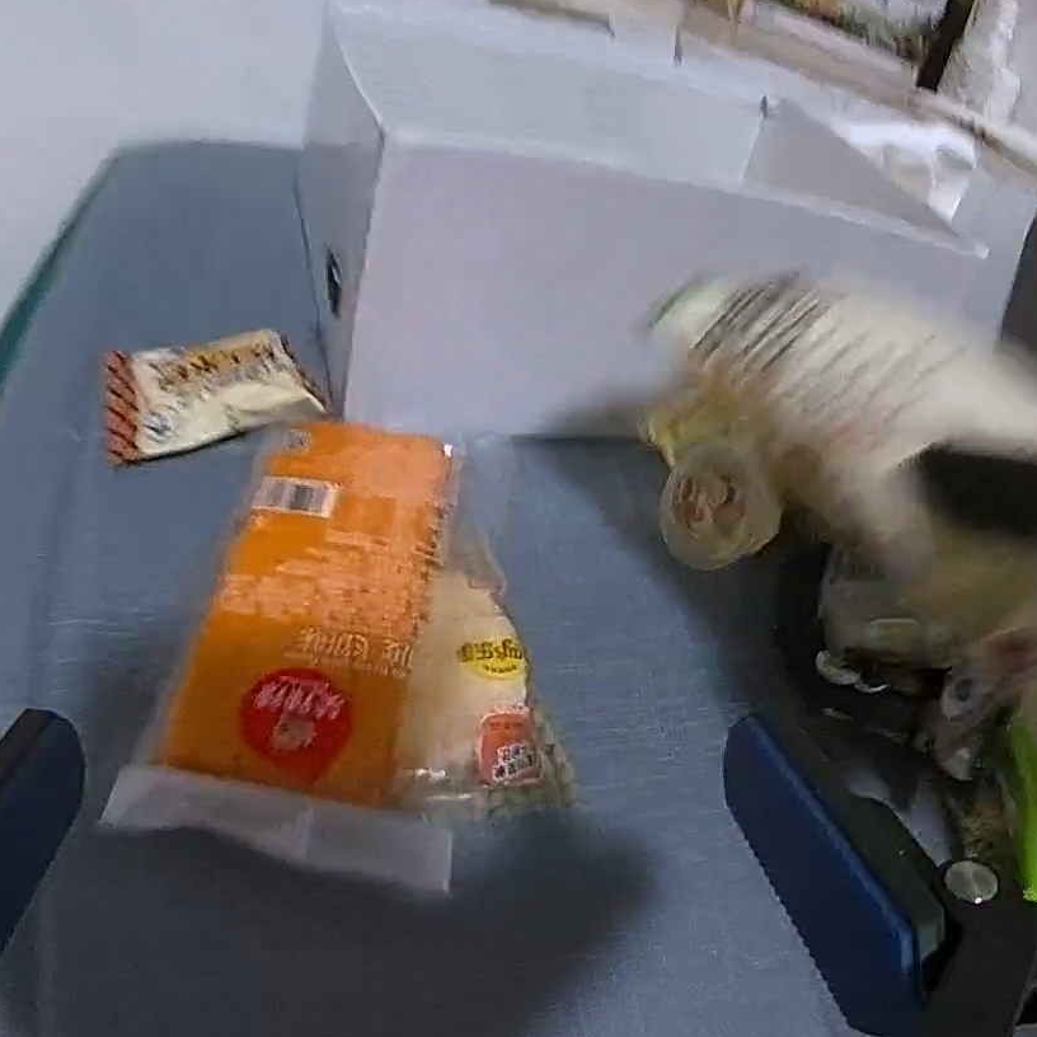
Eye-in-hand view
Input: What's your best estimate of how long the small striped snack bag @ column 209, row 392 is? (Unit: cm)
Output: 7.6 centimeters
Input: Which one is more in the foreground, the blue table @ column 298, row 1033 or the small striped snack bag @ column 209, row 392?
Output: The blue table
